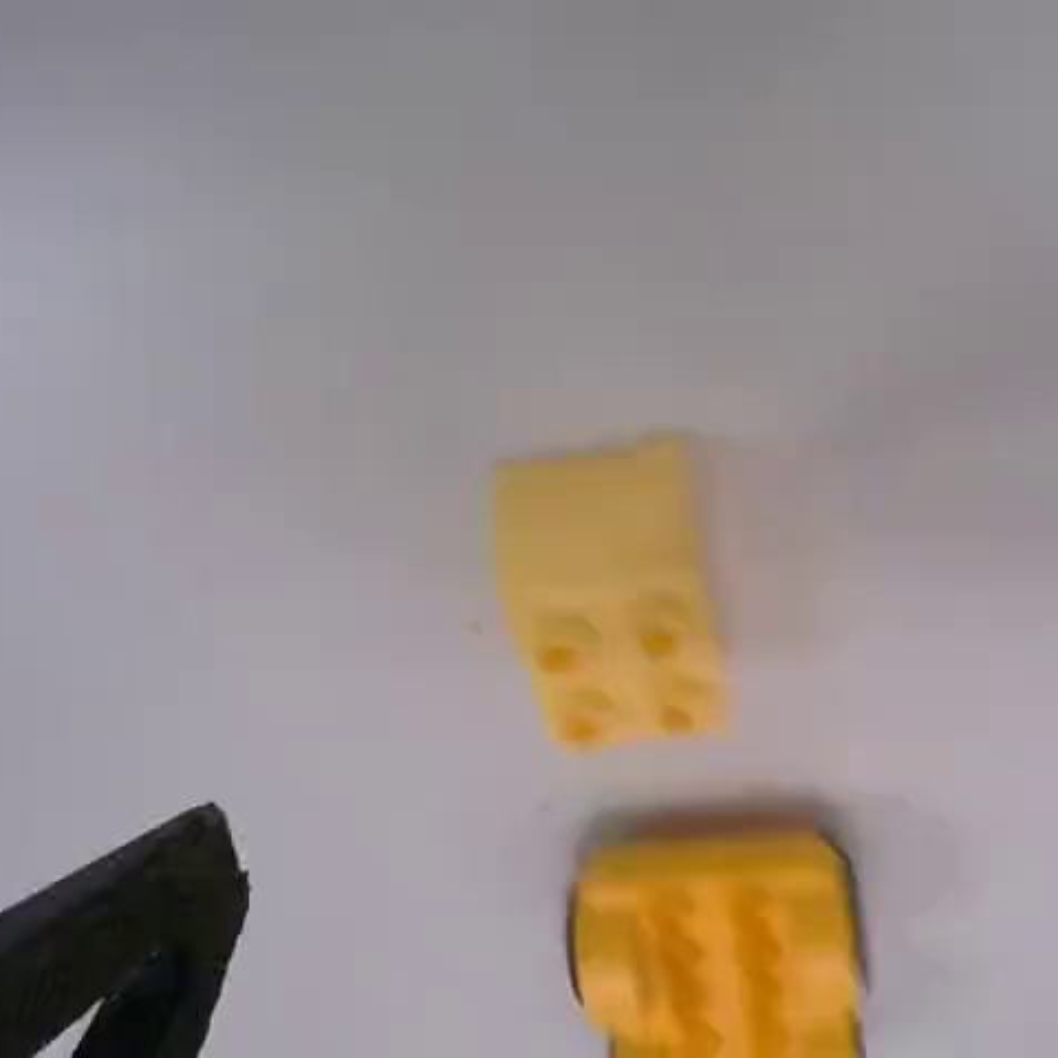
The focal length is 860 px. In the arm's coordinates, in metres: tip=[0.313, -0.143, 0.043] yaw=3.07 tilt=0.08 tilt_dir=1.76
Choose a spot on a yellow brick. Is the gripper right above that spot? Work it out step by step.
Yellow brick: at (605, 585)
Spot straight below the gripper: (652, 596)
Gap right in the picture ≈ -0.007 m
Gap up in the picture ≈ 0.001 m
Picture right, in the arm's axes = (cos(yaw), sin(yaw)) = (cos(3.07), sin(3.07)) = (-0.997, 0.072)
Picture up, in the arm's axes = (-sin(yaw), cos(yaw)) = (-0.072, -0.997)
Move = gap right × picture right + gap up × picture up = -0.007 × (-0.997, 0.072) + 0.001 × (-0.072, -0.997) = (0.007, -0.002) m
Target = tip + move = (0.313, -0.143) + (0.007, -0.002) = (0.320, -0.145) m
Length of the move = √(0.007² + (-0.002)²) = 0.007 m
Lined up (within 0.02 m)? 0.007 < 0.02, so yes
